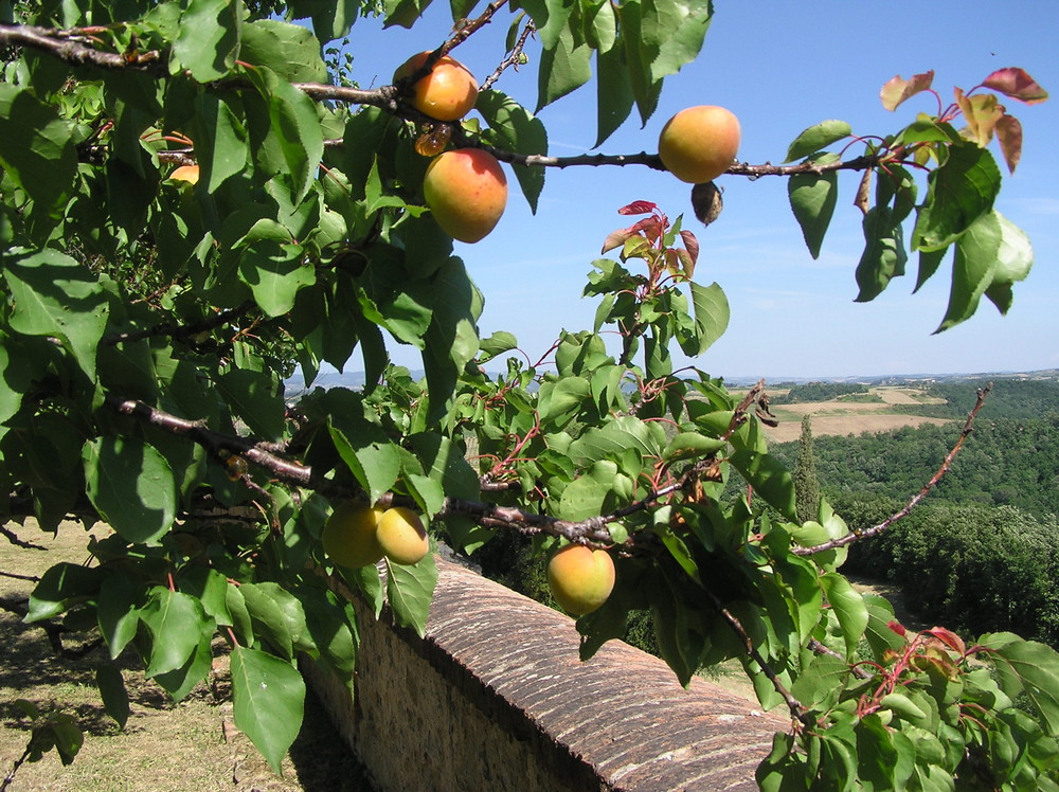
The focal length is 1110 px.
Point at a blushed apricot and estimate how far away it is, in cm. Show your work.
Location: (466, 193)
Opposite edges: (458, 148), (474, 241)
Span in the image = √((474 − 458)² + (241 − 148)²) = 94 px
Real span ≈ 4.8 cm
Distance = focal length × real span ÷ span in the image = 1110 × 4.8 ÷ 94 = 56.7 cm
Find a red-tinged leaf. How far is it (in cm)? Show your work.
Location: (1016, 85)
Opposite edges: (989, 75), (1047, 96)
Span in the image = √((1047 − 989)² + (96 − 75)²) = 62 px
Real span ≈ 2.9 cm
Distance = focal length × real span ÷ span in the image = 1110 × 2.9 ÷ 62 = 51.9 cm
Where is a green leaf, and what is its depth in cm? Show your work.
Location: (450, 331)
Opposite edges: (435, 418), (459, 259)
Span in the image = √((459 − 435)² + (418 − 259)²) = 161 px
Real span ≈ 8.9 cm
Distance = focal length × real span ÷ span in the image = 1110 × 8.9 ÷ 161 = 61.4 cm
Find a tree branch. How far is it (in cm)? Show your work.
Location: (912, 501)
Opposite edges: (795, 554), (990, 389)
Span in the image = √((990 − 795)² + (554 − 389)²) = 255 px
Real span ≈ 16.9 cm
Distance = focal length × real span ÷ span in the image = 1110 × 16.9 ÷ 255 = 73.6 cm
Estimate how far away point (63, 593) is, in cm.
68.1
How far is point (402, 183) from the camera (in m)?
0.627
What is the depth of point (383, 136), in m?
0.625
